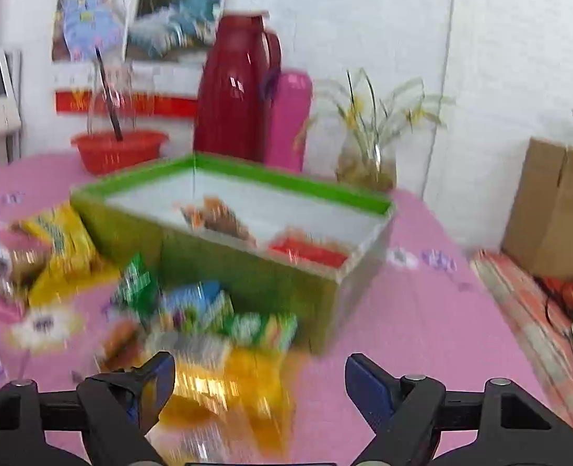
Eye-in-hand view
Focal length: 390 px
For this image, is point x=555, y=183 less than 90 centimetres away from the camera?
yes

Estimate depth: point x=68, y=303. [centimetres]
Depth: 28.8 centimetres.

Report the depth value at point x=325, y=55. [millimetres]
689 millimetres.

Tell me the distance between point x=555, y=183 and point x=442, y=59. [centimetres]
I get 31.4 centimetres.

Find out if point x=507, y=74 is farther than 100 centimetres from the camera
no

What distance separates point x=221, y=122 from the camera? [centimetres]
It's 63.6 centimetres away.

